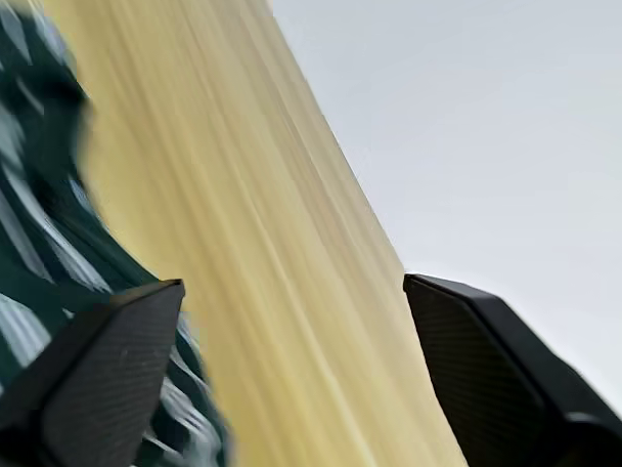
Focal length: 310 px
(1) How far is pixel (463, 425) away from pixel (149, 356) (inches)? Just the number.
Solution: 3.0
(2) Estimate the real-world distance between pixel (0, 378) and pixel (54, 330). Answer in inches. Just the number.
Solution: 1.0
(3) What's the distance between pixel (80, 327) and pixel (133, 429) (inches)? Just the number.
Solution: 1.1
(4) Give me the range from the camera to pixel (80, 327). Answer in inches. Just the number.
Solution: 2.4
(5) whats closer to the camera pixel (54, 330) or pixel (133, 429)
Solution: pixel (133, 429)
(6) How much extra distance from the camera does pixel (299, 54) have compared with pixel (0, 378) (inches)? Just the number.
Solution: 19.1
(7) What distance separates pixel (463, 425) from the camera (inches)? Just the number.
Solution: 2.8
